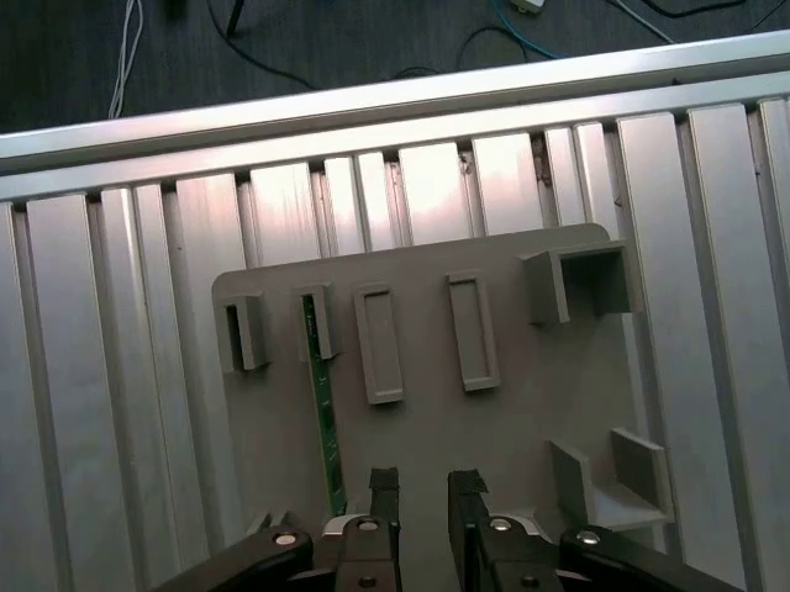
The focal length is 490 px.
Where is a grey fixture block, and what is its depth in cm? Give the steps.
Pixel: (599, 270)
Opposite edges: (529, 290), (633, 274)
Span in pixels = √((633 − 529)² + (290 − 274)²) = 105 px
Actual span ≈ 4.7 cm
Distance from the camera = focal length × actual span ÷ span in pixels = 490 × 4.7 ÷ 105 = 21.9 cm
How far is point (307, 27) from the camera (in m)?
1.100
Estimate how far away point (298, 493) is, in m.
0.246
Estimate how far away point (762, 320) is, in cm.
25.9
